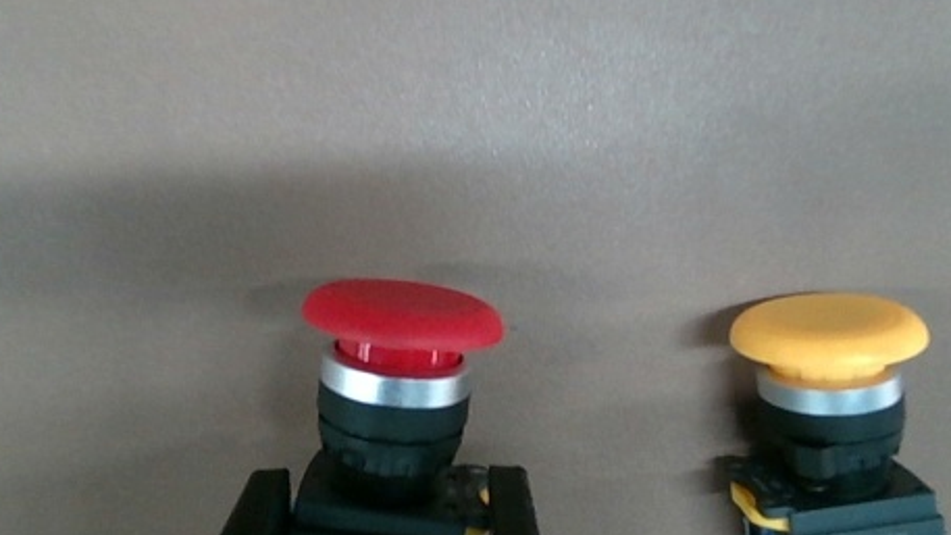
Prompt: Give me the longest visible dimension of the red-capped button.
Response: around 3.6 cm

